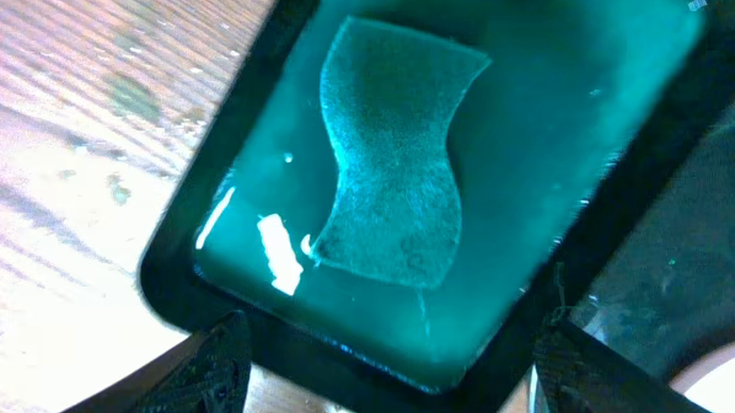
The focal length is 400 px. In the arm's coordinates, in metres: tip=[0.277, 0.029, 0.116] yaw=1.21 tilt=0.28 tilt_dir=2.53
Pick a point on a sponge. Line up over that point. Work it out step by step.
Sponge: at (391, 173)
Spot straight below the gripper: (377, 226)
Gap right in the image ≈ 0.007 m
Gap up in the image ≈ 0.025 m
Image right, in the arm's axes = (cos(yaw), sin(yaw)) = (cos(1.21), sin(1.21)) = (0.353, 0.936)
Image up, in the arm's axes = (-sin(yaw), cos(yaw)) = (-0.936, 0.353)
Move = gap right × image right + gap up × image up = 0.007 × (0.353, 0.936) + 0.025 × (-0.936, 0.353) = (-0.021, 0.015) m
Target = tip + move = (0.277, 0.029) + (-0.021, 0.015) = (0.256, 0.044) m
Length of the move = √((-0.021)² + 0.015²) = 0.026 m
Lined up before moving (within 0.02 m)? 0.026 ≥ 0.02, so no
